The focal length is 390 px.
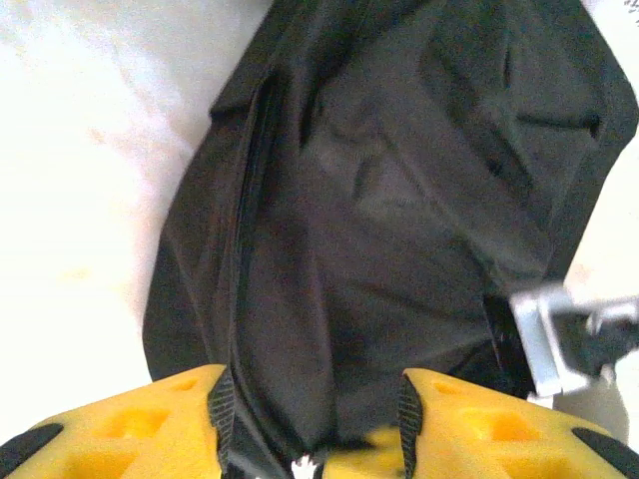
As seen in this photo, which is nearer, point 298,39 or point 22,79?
point 298,39

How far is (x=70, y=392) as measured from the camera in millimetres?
236

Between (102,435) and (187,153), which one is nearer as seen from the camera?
(102,435)

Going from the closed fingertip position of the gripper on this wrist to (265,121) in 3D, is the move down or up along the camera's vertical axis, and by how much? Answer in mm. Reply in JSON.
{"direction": "up", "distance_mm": 87}

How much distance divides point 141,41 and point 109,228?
120 mm

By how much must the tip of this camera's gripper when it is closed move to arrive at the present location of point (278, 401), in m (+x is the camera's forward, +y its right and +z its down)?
(0.080, -0.016, 0.036)

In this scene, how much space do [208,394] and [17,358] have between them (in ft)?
0.70

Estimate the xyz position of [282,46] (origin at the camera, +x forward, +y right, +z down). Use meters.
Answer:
(0.179, -0.014, -0.090)

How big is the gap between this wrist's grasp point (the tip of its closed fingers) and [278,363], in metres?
0.08

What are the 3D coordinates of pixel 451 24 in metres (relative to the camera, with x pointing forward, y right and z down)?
(0.229, 0.082, -0.128)

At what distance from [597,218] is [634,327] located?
494 mm

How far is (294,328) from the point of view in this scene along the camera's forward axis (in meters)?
0.17

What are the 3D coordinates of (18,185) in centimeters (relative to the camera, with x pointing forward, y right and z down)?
(21.9, -16.6, -3.3)

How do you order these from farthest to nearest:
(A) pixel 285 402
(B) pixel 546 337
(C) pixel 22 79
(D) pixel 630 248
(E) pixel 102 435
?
1. (D) pixel 630 248
2. (C) pixel 22 79
3. (A) pixel 285 402
4. (B) pixel 546 337
5. (E) pixel 102 435

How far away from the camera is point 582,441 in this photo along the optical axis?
0.198 ft

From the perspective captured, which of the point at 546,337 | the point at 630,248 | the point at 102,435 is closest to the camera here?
the point at 102,435

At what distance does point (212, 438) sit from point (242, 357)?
0.09 metres

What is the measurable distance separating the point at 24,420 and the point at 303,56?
25.3cm

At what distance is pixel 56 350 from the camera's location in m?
0.23

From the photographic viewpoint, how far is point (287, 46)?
0.582 ft

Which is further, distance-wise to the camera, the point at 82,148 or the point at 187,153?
the point at 187,153

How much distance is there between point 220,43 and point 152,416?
10.44 inches

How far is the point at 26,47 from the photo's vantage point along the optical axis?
0.22 meters

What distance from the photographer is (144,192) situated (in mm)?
252

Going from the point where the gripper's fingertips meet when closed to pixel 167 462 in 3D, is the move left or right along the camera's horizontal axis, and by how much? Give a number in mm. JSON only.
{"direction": "left", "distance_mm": 22}

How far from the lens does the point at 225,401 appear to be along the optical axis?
0.289ft

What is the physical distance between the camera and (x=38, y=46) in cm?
22.1
